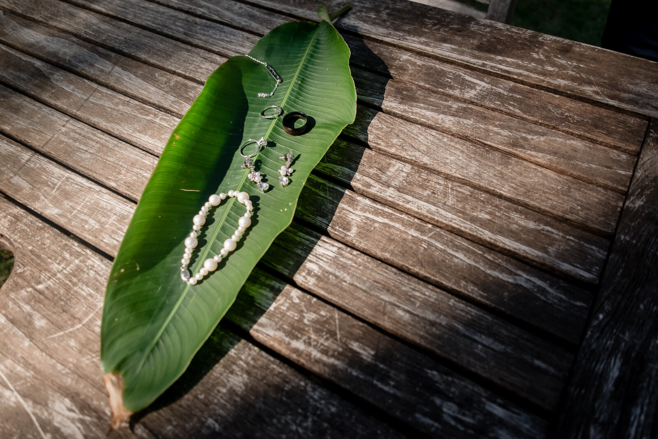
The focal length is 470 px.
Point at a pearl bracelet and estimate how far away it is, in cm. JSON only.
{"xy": [227, 243], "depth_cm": 33.3}
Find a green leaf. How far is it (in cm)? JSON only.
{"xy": [199, 172], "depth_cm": 36.7}
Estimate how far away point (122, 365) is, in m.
0.290
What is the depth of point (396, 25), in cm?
51.3
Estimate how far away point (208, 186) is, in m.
0.366
